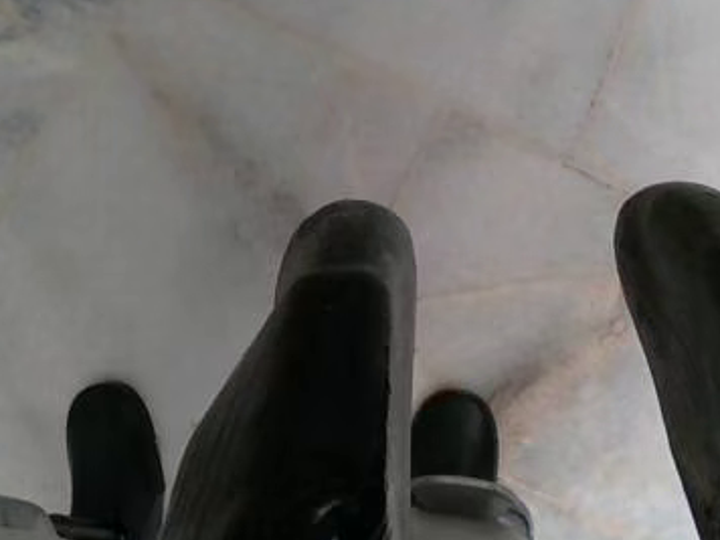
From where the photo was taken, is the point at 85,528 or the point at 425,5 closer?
the point at 85,528

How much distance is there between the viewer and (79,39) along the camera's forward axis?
0.698m

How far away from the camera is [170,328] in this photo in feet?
2.207

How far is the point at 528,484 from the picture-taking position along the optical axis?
625 millimetres

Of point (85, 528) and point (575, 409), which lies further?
point (575, 409)

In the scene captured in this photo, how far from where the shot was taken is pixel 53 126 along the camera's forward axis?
27.51 inches

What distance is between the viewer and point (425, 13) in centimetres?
64.7

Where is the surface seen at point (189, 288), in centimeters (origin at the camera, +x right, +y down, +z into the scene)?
(-13.5, 1.4, 67.2)

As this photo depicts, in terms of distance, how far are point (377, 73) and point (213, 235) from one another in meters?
0.185

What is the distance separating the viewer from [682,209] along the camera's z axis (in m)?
0.089

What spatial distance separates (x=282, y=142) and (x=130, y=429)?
0.251 m

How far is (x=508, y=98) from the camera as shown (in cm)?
63.4

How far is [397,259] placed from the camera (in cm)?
8.9

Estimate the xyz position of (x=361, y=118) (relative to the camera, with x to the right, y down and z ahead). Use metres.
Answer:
(0.002, -0.122, 0.653)

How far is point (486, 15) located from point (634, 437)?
0.348 metres

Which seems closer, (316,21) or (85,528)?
(85,528)

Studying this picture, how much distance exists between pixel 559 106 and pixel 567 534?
0.327 metres

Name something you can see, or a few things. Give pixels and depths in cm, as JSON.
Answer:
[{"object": "floor", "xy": [387, 35], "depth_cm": 65.2}]
